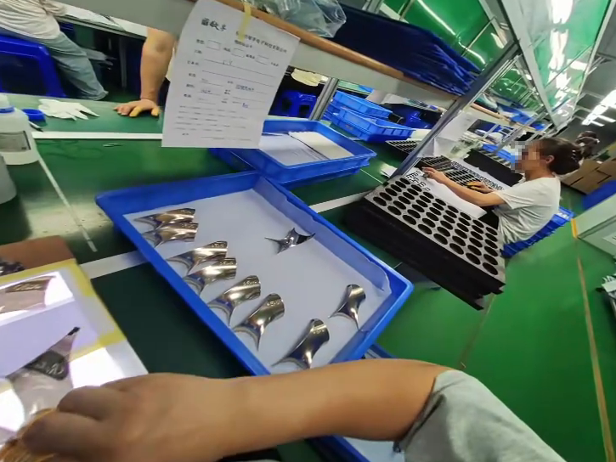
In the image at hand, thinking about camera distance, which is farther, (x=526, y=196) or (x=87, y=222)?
(x=526, y=196)

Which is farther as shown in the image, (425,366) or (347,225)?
(347,225)

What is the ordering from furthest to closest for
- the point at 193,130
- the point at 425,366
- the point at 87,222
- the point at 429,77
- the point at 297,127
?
the point at 297,127
the point at 87,222
the point at 429,77
the point at 193,130
the point at 425,366

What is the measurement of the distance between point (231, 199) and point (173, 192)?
5.10 inches

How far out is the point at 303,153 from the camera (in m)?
0.98

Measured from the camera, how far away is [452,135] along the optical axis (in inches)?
32.67

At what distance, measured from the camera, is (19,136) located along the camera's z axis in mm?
577

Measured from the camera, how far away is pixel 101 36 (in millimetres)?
2650

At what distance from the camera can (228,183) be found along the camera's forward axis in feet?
2.36

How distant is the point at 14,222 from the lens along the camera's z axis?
59.1 cm

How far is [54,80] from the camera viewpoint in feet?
5.78

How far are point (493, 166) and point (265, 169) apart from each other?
2099 millimetres

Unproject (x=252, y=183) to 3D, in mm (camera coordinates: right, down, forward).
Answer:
(-153, -183, 761)

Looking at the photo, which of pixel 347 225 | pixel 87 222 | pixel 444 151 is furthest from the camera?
pixel 444 151

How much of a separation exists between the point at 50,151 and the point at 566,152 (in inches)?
73.94

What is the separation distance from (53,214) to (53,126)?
0.45 metres

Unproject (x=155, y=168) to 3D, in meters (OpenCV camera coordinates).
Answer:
(-0.452, -0.255, 0.828)

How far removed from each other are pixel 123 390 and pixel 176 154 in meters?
0.83

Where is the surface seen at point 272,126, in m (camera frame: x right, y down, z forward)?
(-0.148, -0.577, 1.066)

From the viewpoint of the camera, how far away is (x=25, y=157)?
2.013 ft

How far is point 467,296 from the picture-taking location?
2.471ft

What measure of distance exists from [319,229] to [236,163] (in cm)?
38.9

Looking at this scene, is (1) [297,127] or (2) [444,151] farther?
(1) [297,127]
